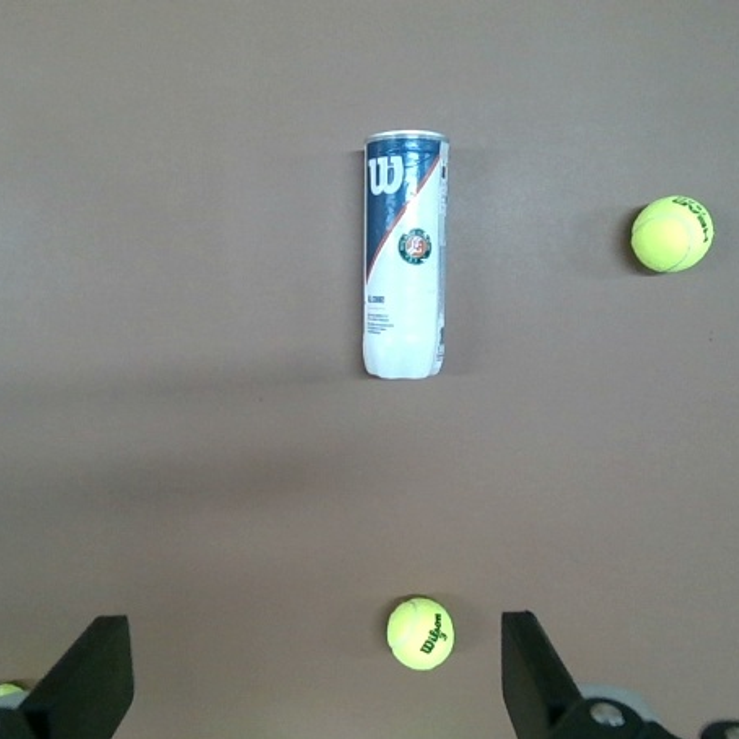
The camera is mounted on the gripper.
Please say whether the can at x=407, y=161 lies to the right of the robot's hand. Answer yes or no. Yes.
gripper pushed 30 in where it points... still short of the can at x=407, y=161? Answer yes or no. No.
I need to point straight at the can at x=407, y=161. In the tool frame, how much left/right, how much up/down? Right by 2.2 in; up by 8.3 in.
